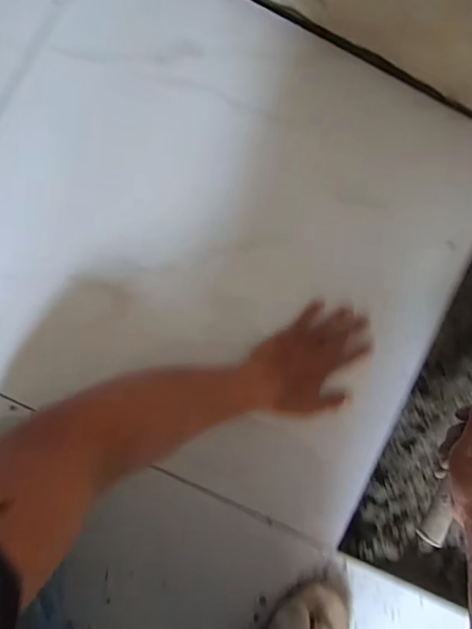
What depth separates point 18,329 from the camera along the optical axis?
509 mm

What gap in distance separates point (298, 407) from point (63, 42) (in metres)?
0.524

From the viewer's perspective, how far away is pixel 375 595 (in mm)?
522

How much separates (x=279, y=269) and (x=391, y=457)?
44.7 cm

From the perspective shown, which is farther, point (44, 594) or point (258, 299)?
point (258, 299)

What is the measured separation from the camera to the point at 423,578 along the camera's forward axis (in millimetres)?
558

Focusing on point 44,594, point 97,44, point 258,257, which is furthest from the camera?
point 258,257

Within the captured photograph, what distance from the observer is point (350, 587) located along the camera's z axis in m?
0.520

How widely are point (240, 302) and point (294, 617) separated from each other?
0.545 meters

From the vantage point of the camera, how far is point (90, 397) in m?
0.283

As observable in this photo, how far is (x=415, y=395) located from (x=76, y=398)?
0.432 metres

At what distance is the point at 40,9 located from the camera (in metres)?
0.483

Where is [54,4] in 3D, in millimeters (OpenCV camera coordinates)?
(-221, -382, 484)

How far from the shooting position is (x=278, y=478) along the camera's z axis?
0.513 meters

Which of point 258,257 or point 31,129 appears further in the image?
point 258,257

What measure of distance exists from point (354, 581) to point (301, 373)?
27.8 cm

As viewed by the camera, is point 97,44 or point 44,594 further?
point 97,44

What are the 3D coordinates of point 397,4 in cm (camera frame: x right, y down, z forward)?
(16.5, -31.7, 38.4)

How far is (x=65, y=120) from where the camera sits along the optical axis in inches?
19.96

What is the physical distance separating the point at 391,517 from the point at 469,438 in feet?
0.628

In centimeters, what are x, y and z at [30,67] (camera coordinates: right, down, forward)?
(-24.8, -30.3, 48.7)

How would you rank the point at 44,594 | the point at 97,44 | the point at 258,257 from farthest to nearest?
the point at 258,257 > the point at 97,44 > the point at 44,594

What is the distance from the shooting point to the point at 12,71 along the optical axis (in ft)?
1.591
